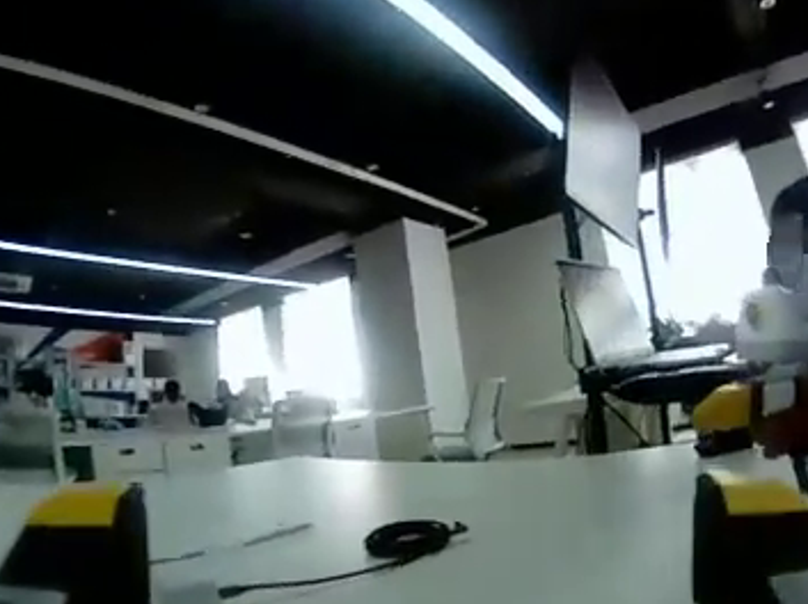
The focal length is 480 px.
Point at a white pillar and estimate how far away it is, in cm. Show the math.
Location: (404, 259)
Opposite edges: (361, 334), (456, 321)
Span in pixels = √((456 − 361)² + (334 − 321)²) = 96 px
Real span ≈ 98.7 cm
Depth = focal length × real span ÷ span in pixels = 480 × 98.7 ÷ 96 = 493.5 cm
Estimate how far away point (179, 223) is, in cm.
452.8
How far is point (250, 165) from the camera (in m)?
3.842
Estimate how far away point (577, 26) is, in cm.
284.8
